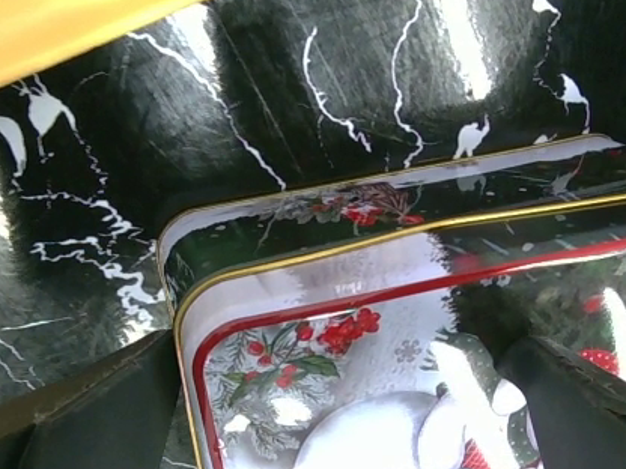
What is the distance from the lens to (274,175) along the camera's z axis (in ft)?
0.580

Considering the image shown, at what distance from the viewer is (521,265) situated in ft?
0.443

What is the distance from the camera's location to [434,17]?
0.173 meters

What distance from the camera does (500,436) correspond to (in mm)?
159

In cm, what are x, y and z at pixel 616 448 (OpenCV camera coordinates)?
(5.0, 3.5, 9.0)

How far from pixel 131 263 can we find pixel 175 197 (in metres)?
0.024

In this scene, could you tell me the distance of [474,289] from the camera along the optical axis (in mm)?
134

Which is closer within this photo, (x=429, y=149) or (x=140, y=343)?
(x=140, y=343)

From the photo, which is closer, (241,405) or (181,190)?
(241,405)

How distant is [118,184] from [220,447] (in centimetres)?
7.6

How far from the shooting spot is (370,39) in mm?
170

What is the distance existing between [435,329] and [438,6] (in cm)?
9.6

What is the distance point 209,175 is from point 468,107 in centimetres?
8.5

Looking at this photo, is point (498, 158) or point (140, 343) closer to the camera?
point (140, 343)

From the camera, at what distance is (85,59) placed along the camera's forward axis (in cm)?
15.0

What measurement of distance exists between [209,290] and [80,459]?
4.6cm

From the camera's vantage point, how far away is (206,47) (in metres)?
0.157

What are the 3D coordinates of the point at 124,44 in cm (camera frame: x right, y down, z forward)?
(-4.6, -4.7, 15.1)

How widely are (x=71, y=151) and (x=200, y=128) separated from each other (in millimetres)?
33

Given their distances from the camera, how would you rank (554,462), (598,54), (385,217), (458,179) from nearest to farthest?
(554,462) < (385,217) < (458,179) < (598,54)

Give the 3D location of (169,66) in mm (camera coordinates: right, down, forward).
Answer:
(-36, -43, 156)

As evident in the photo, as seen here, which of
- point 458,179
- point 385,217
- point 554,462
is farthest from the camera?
point 458,179

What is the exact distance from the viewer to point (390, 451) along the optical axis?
150mm
